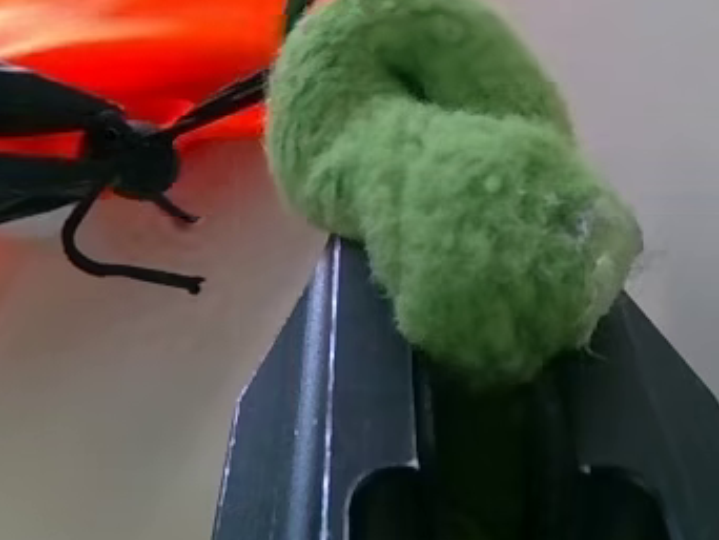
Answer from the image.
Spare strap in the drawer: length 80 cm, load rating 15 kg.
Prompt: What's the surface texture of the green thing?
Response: Soft and fuzzy

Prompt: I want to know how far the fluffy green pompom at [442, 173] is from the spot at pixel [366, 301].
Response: That's roughly 12 millimeters.

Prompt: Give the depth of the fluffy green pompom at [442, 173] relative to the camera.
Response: Its depth is about 67 millimeters.

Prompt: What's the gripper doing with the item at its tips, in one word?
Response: Grasping

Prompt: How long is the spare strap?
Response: 80 cm

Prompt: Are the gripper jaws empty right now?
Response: No, they're not

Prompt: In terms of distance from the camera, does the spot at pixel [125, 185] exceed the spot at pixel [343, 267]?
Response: Yep.

